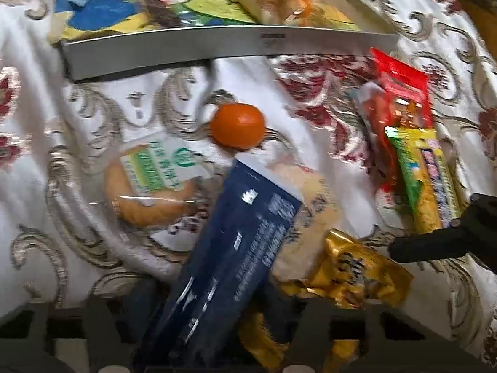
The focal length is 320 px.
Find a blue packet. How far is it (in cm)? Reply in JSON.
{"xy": [232, 256], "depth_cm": 13.7}
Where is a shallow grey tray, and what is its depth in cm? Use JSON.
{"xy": [99, 56], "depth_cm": 20.3}
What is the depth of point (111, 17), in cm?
26.1
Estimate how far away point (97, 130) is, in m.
0.216
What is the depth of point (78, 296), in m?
0.146
